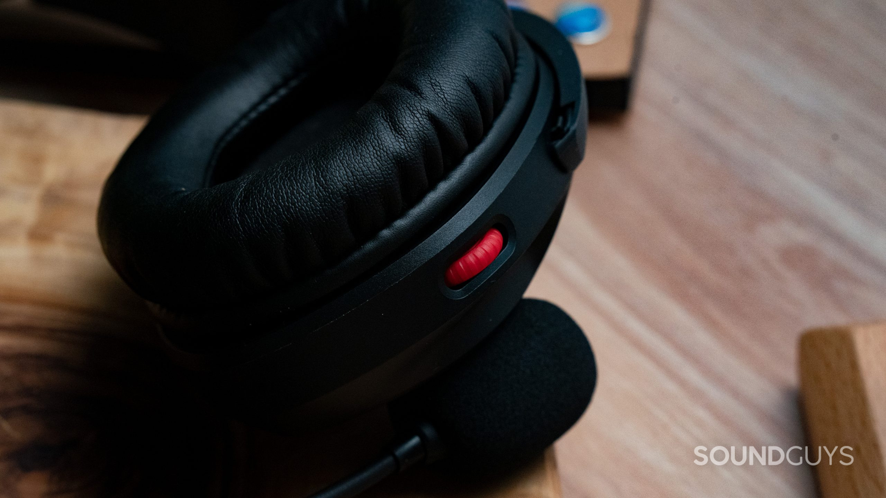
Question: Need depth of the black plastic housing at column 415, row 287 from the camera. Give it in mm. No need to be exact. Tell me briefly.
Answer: 211 mm from the camera.

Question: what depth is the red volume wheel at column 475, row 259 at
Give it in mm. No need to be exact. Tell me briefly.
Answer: Looks like 216 mm.

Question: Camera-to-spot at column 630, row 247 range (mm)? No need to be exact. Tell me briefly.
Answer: About 303 mm from the camera.

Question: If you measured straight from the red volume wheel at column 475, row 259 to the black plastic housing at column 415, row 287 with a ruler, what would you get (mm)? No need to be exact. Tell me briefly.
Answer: Roughly 14 mm in a straight line.

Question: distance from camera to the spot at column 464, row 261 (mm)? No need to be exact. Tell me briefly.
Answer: Close to 215 mm.

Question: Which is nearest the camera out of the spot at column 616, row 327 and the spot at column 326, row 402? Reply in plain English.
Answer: The spot at column 326, row 402, by the look of it.

